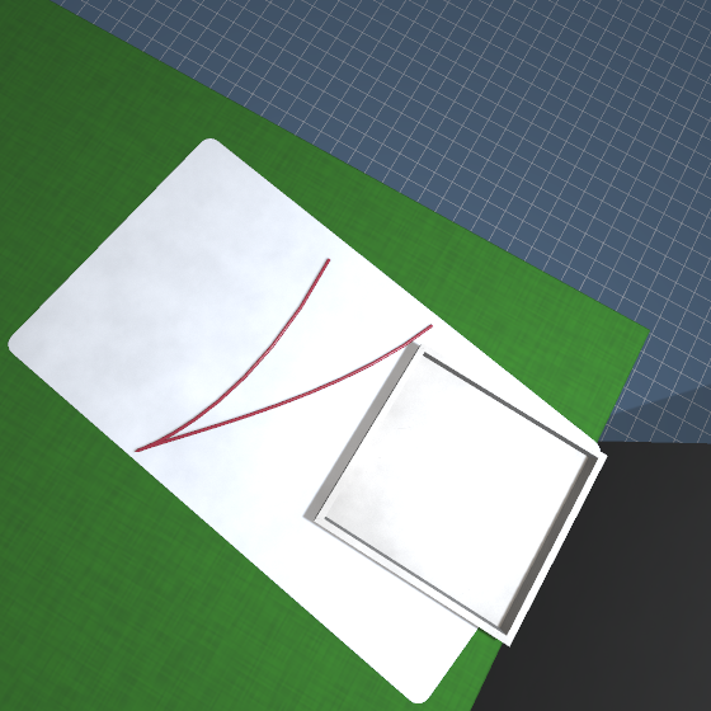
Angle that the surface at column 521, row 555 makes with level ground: 0 degrees
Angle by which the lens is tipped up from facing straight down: 9 degrees
